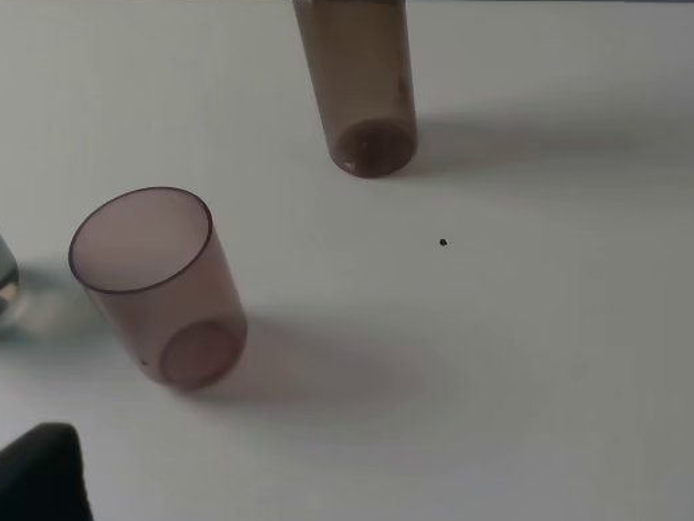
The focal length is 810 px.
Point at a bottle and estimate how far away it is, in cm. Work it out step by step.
Position in the image: (354, 51)
Edge pixels: (304, 50), (407, 40)
Apparent span = sqrt((407 - 304)^2 + (50 - 40)^2) = 103 px
Real span: about 6.0 cm
Depth = focal length * real span / apparent span = 810 * 6.0 / 103 = 47.2 cm
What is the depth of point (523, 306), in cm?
43.7
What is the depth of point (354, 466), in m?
0.377
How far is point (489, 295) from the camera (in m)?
0.445
